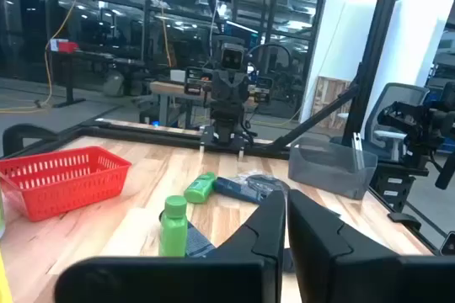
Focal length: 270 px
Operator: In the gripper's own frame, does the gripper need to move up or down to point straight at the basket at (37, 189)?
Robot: In gripper coordinates, the vertical direction toward the basket at (37, 189) is down.
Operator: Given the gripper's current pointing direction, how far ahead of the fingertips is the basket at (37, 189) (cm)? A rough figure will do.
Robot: The basket at (37, 189): 21 centimeters.
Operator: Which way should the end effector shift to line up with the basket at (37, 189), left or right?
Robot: From what I can see, left.
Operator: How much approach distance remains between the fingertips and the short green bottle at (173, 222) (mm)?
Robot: The short green bottle at (173, 222): 153 millimeters.
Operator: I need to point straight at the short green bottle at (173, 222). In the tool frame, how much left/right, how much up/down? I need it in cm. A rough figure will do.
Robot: The alignment correction needed for the short green bottle at (173, 222) in the gripper's frame is 11 centimeters left and 11 centimeters down.
